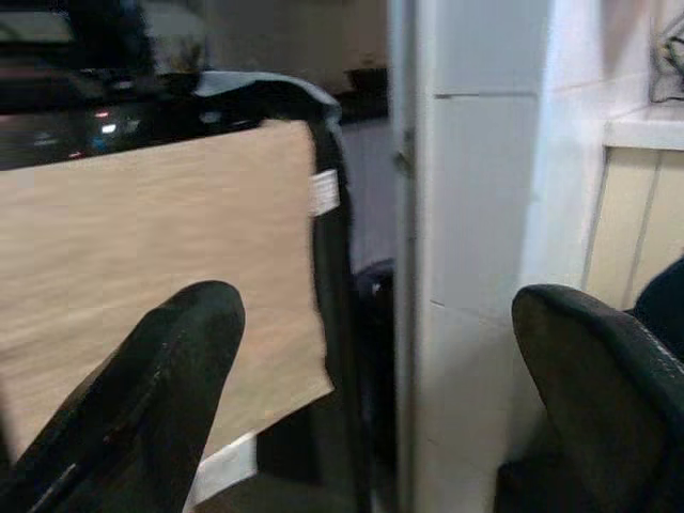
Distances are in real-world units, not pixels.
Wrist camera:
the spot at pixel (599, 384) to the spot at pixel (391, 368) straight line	67.5 cm.
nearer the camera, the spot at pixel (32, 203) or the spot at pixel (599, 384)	The spot at pixel (599, 384).
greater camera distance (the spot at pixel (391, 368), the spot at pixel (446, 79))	The spot at pixel (391, 368).
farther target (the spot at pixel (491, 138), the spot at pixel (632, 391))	The spot at pixel (491, 138).
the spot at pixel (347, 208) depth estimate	47.8 cm.
